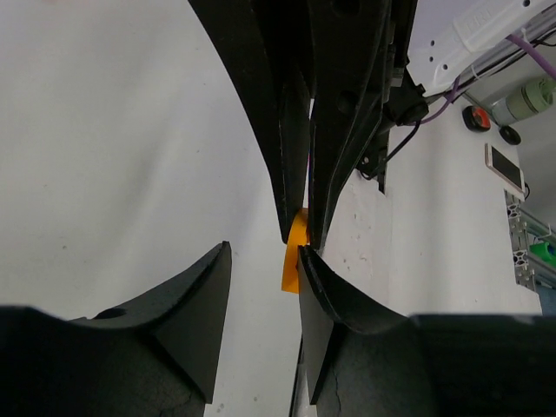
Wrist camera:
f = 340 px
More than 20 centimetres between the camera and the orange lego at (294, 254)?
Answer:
no
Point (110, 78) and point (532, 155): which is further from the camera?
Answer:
point (532, 155)
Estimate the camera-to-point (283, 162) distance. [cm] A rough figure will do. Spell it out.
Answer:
fourteen centimetres
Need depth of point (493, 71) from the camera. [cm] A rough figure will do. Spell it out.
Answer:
seventy-one centimetres
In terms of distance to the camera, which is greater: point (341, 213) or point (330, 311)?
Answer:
point (341, 213)
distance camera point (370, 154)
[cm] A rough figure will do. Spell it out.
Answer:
fifty-eight centimetres
